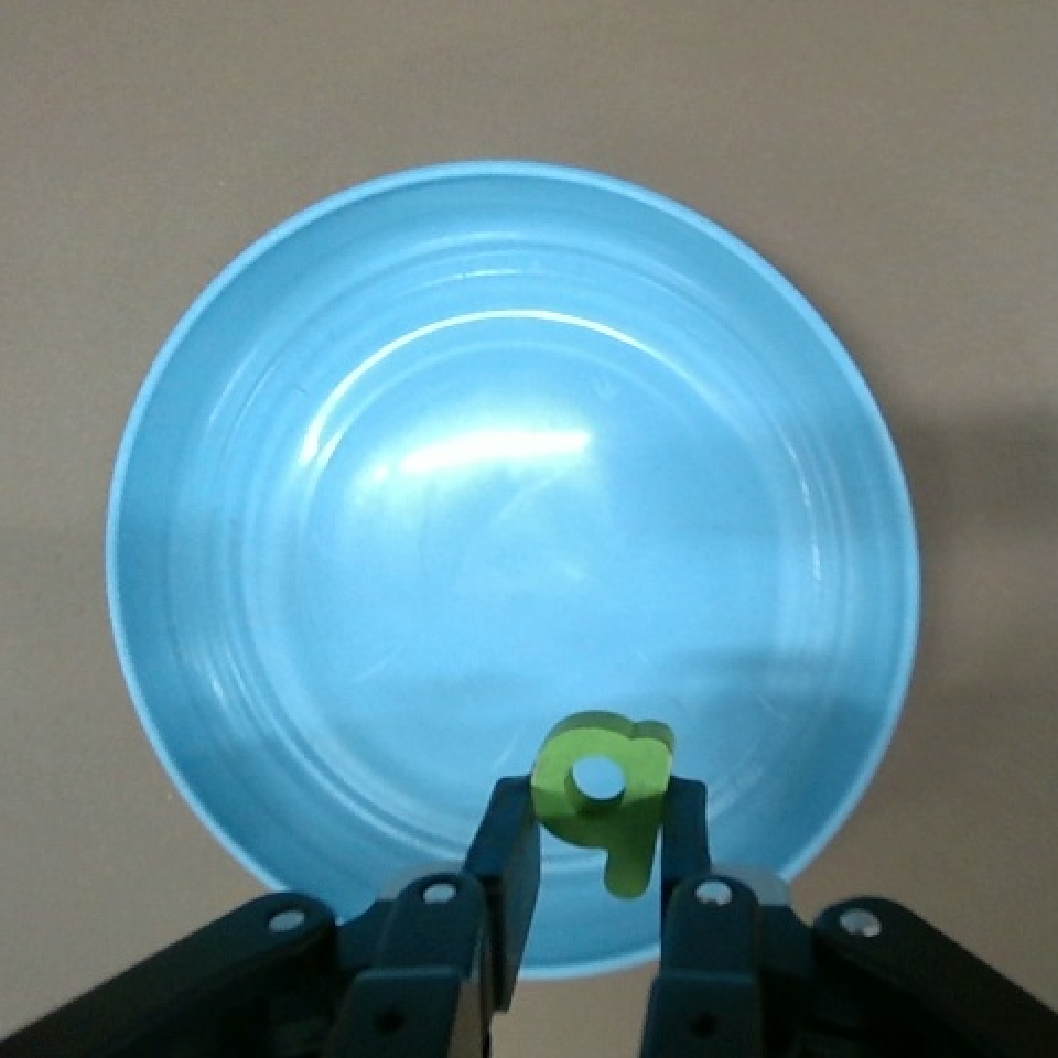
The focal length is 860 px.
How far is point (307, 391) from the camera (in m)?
0.224
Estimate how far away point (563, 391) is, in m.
0.221
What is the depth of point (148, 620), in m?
0.218
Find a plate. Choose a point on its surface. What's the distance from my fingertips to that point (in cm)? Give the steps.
Where the fingertips would meet: pixel (597, 861), depth ≈ 16.4 cm
Plate: pixel (499, 452), depth ≈ 22.4 cm
Ahead = object depth − fingertip depth = 22.4 − 16.4 = 6.0 cm
Right of the fingertips ≈ -2.9 cm
Down from the fingertips ≈ -8.5 cm
Distance = √(ahead² + right² + down²) = √(6.0² + (-2.9)² + (-8.5)²) = 10.8 cm
